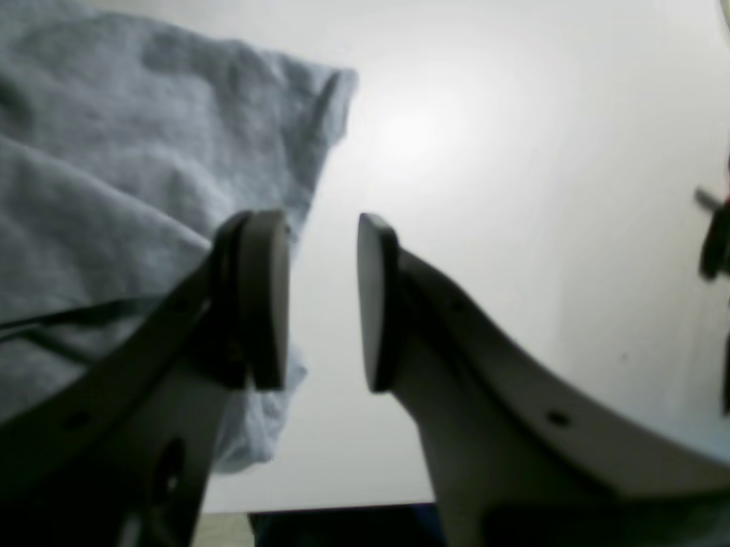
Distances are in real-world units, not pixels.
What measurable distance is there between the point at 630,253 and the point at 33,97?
1.551 ft

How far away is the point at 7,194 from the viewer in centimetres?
14.4

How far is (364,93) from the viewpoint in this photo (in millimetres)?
258

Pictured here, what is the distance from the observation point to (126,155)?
175 mm

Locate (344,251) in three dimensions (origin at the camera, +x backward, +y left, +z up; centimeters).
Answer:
(-25.3, 1.3, 1.4)

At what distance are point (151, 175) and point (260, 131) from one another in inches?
2.56

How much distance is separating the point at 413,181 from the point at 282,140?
94mm

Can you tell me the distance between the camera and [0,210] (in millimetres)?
144

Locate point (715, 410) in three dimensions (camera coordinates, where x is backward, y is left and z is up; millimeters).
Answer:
(-515, -397, -157)

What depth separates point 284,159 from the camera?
231 millimetres

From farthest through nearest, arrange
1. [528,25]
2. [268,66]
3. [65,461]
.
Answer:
[528,25] > [268,66] > [65,461]

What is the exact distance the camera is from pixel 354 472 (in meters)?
0.258

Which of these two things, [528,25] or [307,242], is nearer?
[307,242]

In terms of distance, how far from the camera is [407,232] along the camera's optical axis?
279 mm

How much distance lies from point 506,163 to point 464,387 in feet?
0.965

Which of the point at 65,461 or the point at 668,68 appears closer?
the point at 65,461

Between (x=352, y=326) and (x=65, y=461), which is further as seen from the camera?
(x=352, y=326)

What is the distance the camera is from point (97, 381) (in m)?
0.060

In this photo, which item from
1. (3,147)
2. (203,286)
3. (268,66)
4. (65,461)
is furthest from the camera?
(268,66)

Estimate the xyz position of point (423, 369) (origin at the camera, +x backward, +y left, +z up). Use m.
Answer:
(-0.086, -0.011, -0.019)

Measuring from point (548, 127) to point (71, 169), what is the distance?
344mm

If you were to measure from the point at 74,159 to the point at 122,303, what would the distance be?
6.4 centimetres

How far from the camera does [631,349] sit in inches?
16.78
